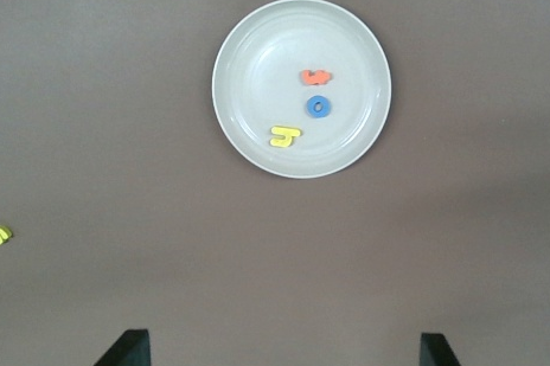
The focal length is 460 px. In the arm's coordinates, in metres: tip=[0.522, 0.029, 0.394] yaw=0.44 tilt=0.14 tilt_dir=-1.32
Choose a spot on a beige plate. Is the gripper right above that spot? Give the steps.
Beige plate: at (240, 56)
Going straight down, the gripper lands at: (315, 144)
Error right in the picture: about -0.082 m
Error up in the picture: about 0.103 m
Picture right, in the arm's axes = (cos(yaw), sin(yaw)) = (cos(0.44), sin(0.44)) = (0.905, 0.426)
Picture up, in the arm's axes = (-sin(yaw), cos(yaw)) = (-0.426, 0.905)
Move = error right * picture right + error up * picture up = -0.082 * (0.905, 0.426) + 0.103 * (-0.426, 0.905) = (-0.118, 0.058) m
Goal = tip + move = (0.522, 0.029) + (-0.118, 0.058) = (0.404, 0.087) m
Length of the move = sqrt((-0.118)^2 + 0.058^2) = 0.131 m
Lined up (within 0.02 m)? 0.131 >= 0.02, so no
